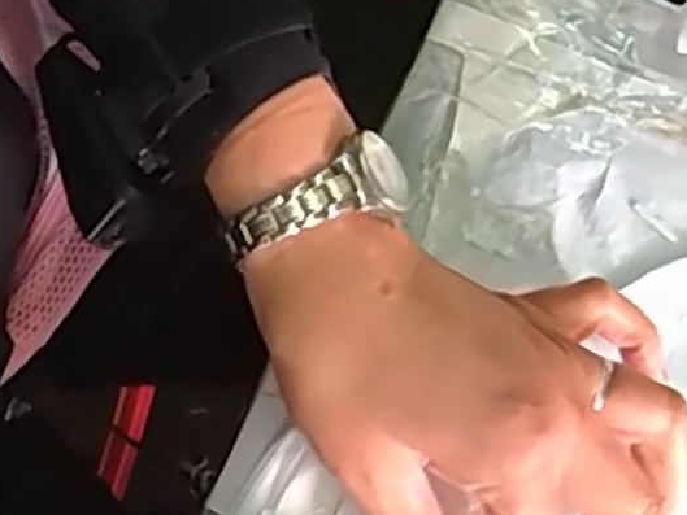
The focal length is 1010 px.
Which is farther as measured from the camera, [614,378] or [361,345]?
[614,378]

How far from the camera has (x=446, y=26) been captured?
40.0 centimetres

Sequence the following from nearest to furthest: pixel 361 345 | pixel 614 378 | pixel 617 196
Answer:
pixel 361 345, pixel 614 378, pixel 617 196

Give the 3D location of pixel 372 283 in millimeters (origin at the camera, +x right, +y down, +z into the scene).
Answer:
(7, 7, 288)

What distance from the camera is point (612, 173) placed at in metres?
0.390

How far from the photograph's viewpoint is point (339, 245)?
0.289 m

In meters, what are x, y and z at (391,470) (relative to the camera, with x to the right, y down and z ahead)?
(0.013, 0.061, 0.300)

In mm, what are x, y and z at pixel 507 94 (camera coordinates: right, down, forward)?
(63, -64, 394)

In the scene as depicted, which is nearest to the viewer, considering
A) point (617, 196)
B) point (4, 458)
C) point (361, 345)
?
point (361, 345)

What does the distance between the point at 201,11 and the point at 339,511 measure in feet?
0.575

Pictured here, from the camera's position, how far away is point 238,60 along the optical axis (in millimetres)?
295

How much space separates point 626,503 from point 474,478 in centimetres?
5.6

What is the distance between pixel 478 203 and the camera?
383 mm

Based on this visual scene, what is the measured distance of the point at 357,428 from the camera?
0.960 ft

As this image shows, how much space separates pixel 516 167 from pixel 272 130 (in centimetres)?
13.2

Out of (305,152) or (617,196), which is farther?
(617,196)

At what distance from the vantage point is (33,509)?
50.2 cm

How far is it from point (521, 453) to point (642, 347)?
88mm

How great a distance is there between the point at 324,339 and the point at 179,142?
7.5cm

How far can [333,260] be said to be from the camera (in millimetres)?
288

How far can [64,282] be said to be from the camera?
0.419 meters

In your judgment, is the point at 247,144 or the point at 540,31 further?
the point at 540,31

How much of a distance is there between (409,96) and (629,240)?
9.7 centimetres
